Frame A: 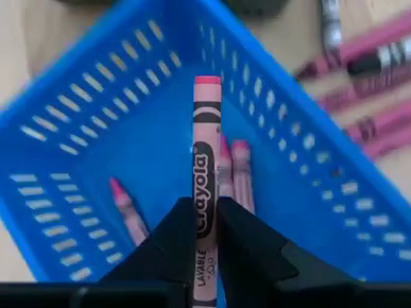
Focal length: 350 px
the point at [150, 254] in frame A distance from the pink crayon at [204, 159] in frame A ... 4 cm
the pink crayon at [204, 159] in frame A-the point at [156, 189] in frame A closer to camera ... the pink crayon at [204, 159] in frame A
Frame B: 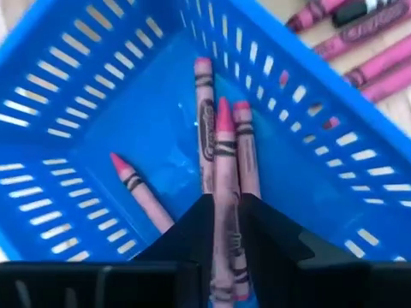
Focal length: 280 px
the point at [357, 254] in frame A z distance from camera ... 15 cm
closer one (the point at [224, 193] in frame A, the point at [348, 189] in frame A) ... the point at [348, 189] in frame A
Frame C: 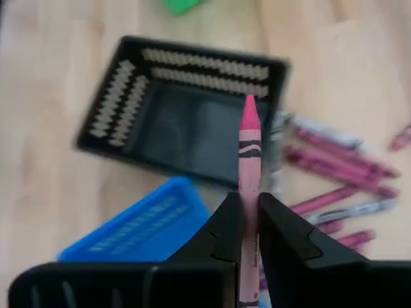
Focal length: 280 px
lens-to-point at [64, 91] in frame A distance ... 14 cm
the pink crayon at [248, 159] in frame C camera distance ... 10 cm
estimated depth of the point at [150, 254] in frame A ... 7 cm
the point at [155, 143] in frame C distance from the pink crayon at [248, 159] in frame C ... 19 cm
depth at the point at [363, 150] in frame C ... 22 cm
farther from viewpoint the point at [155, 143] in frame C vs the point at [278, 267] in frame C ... the point at [155, 143] in frame C
